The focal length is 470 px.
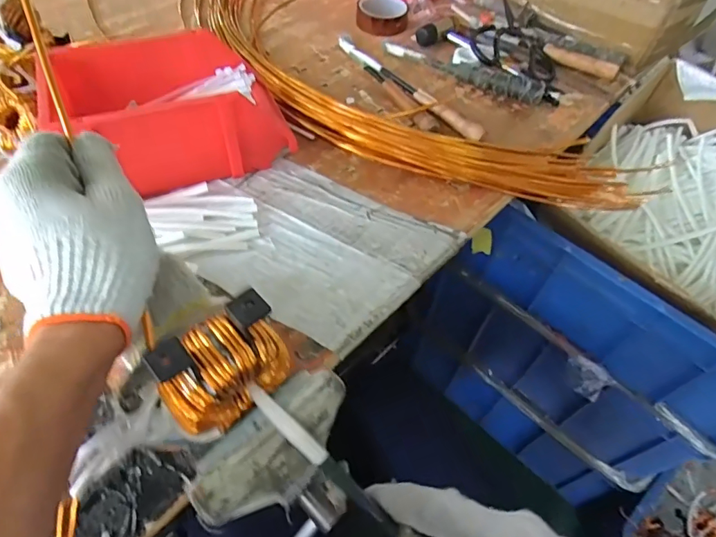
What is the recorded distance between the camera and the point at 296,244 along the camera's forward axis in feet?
1.726

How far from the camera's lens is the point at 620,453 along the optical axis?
3.000 ft

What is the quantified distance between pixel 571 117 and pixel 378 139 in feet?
1.058

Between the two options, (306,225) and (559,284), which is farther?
(559,284)

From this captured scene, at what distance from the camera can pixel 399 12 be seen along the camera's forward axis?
0.845m

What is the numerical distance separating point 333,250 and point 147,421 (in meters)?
0.292

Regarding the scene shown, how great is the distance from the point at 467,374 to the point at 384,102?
693mm

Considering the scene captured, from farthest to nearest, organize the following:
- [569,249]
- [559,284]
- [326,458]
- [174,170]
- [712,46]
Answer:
[712,46]
[559,284]
[569,249]
[174,170]
[326,458]

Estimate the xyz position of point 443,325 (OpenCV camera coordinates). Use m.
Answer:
(0.197, 0.132, 1.078)

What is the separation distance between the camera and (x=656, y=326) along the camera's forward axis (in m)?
0.666

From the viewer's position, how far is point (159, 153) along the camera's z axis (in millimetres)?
511

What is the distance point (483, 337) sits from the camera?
1003mm

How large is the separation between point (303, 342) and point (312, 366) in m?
0.029

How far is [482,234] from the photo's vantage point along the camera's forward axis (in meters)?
0.806

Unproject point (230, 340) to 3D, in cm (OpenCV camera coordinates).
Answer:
(-6.9, 3.9, 25.2)

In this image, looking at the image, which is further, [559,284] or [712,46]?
[712,46]

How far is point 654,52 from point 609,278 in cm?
46.4

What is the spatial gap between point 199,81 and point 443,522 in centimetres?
58.6

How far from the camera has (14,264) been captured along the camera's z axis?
0.259 meters

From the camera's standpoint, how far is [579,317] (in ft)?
2.523

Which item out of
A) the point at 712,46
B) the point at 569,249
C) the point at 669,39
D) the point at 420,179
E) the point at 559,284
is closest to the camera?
the point at 420,179

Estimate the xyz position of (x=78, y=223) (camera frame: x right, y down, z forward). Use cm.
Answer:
(-15.5, -2.5, 25.9)

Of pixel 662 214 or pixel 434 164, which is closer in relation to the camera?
pixel 434 164
